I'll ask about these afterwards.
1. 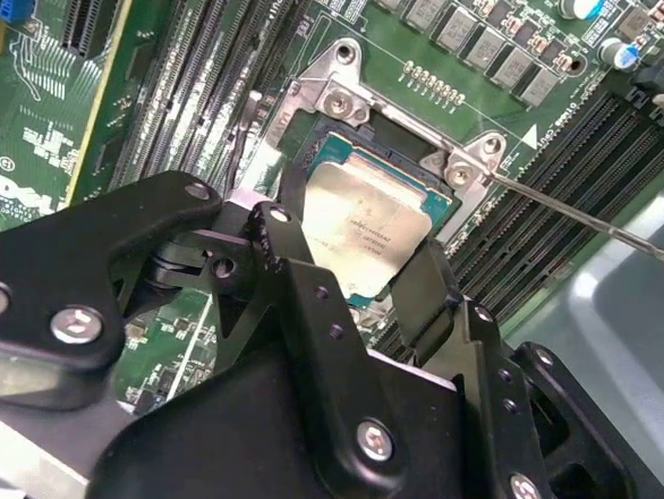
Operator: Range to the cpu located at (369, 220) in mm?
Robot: About 143 mm from the camera.
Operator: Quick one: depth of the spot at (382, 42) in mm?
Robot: Looks like 132 mm.
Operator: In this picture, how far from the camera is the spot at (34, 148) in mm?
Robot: Approximately 149 mm.
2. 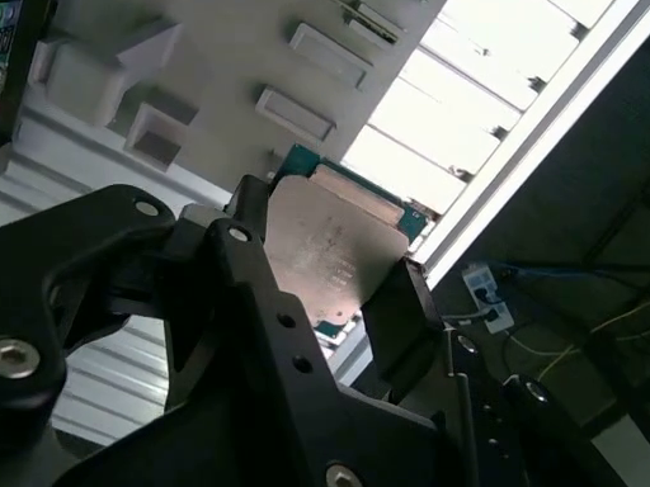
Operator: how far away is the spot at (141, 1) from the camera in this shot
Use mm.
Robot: Somewhere near 324 mm.
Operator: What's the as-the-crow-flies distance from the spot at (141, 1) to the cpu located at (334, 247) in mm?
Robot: Approximately 268 mm.
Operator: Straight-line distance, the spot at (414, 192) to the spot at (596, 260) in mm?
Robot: My estimate is 1160 mm.
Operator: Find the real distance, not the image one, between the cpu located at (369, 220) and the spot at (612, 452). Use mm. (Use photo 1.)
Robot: Somewhere around 85 mm.
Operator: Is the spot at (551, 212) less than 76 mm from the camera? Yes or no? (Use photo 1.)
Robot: No
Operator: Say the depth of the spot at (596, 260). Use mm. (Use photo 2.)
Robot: I'd estimate 1364 mm.
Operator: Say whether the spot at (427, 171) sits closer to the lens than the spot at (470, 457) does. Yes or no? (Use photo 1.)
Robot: No
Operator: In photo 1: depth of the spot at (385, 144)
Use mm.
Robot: Somewhere near 147 mm.
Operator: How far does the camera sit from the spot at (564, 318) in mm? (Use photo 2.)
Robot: Its depth is about 1449 mm.
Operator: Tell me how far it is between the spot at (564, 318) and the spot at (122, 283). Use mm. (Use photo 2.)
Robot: I get 1544 mm.
